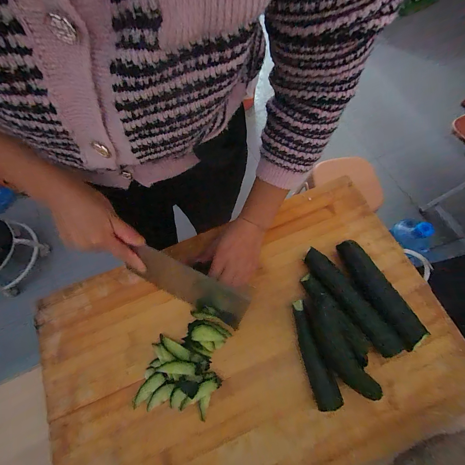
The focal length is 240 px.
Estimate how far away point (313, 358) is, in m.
0.317
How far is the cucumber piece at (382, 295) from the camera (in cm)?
35.2
